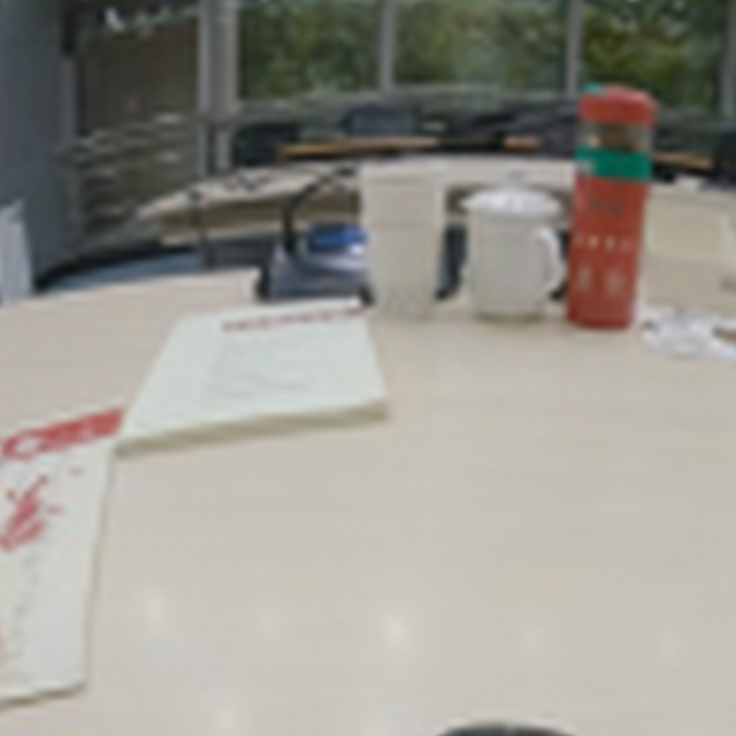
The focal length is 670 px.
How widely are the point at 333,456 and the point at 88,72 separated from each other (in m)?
5.972

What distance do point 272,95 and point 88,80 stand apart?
1.720 m

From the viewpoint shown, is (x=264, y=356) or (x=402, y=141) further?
(x=402, y=141)

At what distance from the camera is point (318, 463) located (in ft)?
1.271

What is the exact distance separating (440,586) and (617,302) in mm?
380

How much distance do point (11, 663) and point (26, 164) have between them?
5.445m

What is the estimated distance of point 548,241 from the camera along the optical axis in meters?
0.556

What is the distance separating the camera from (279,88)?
16.849ft

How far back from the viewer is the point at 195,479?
38.4cm

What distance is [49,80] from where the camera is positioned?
474.0 centimetres

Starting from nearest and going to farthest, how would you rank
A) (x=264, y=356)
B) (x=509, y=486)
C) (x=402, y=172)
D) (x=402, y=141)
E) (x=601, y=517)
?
(x=601, y=517), (x=509, y=486), (x=264, y=356), (x=402, y=172), (x=402, y=141)

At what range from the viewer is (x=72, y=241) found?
5440 mm

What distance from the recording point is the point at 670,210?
2.309 ft

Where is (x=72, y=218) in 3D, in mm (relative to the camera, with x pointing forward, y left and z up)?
(5419, 2629, 1473)

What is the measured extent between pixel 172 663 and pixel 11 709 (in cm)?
7.9

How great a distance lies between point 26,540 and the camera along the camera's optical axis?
13.28 inches

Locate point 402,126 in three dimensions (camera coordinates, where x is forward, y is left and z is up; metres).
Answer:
(4.378, -0.158, 1.668)

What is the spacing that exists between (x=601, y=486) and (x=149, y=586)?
242mm

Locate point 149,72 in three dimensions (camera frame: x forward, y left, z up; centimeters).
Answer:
(500.5, 192.0, 259.6)

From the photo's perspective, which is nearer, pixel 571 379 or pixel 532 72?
pixel 571 379

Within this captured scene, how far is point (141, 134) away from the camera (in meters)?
5.206

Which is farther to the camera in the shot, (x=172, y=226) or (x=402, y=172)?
(x=172, y=226)

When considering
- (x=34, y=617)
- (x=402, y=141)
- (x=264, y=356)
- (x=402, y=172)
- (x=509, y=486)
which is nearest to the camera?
(x=34, y=617)
